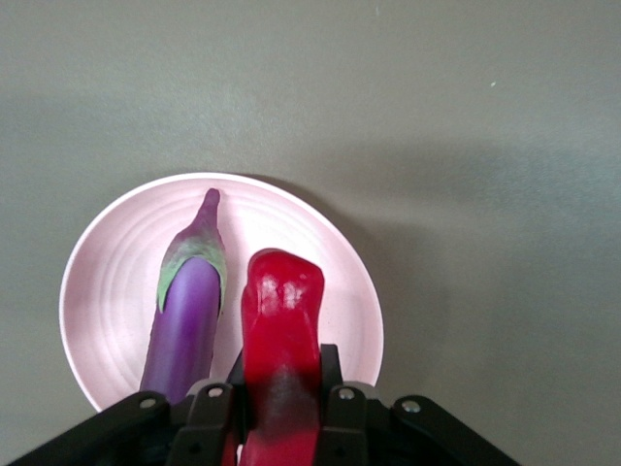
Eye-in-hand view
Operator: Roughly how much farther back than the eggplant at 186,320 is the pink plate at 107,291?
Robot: 40 mm.
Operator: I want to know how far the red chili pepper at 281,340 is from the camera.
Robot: 117 mm.
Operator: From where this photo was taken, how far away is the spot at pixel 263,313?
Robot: 117 mm.
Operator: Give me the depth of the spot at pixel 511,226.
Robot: 222 mm.
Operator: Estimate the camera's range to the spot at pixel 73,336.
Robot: 235 mm.
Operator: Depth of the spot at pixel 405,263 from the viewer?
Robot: 232 mm.
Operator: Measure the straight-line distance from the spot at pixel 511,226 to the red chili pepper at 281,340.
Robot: 170 mm.
